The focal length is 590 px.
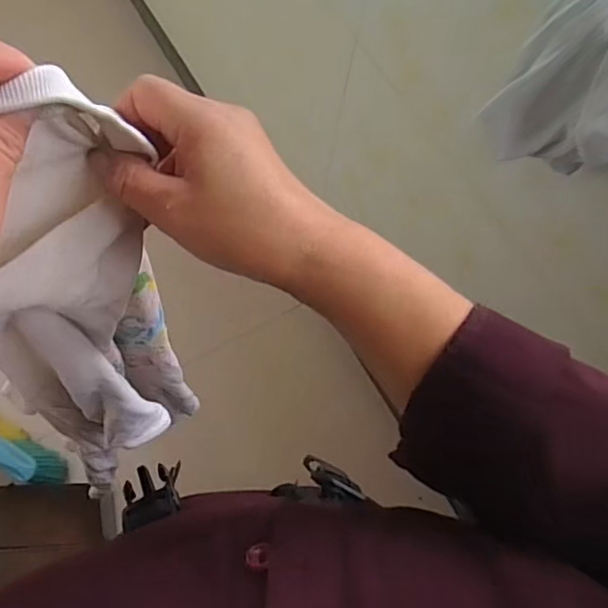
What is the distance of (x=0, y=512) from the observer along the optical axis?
1129 mm

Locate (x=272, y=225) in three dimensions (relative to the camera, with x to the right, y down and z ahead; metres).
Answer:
(-0.015, -0.033, 0.248)

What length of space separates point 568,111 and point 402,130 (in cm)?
29.7

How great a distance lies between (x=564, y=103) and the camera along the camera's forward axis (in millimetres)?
464

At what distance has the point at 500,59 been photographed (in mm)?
547

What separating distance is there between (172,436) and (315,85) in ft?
2.605

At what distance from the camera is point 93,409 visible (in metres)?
0.410

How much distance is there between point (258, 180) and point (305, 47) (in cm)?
68.7

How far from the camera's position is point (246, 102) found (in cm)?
117.6

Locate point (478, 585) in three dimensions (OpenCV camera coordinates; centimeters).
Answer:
(6.2, 10.3, 22.2)

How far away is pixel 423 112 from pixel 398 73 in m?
0.054

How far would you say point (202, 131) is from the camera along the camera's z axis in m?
0.249

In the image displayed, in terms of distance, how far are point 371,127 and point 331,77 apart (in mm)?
99

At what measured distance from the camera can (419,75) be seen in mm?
663

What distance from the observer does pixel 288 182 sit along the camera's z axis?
0.848ft

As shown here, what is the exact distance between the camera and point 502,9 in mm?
521

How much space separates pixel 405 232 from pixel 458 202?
13.6 cm

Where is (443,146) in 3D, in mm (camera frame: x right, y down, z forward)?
(149, -176, 689)
